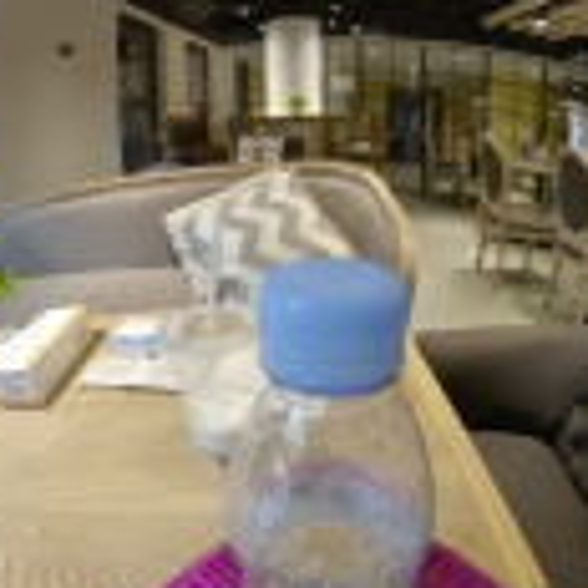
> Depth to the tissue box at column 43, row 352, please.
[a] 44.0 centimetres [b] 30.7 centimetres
[a]
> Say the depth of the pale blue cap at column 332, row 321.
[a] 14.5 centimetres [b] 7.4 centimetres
[b]
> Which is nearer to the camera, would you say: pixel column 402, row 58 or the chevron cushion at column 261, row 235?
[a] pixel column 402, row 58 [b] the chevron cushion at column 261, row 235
[b]
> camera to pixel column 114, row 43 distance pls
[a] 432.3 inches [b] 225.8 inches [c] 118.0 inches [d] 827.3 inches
[c]
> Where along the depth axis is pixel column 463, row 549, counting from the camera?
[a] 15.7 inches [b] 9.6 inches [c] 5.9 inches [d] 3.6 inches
[b]
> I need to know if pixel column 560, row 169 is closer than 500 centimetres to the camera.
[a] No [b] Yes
[b]
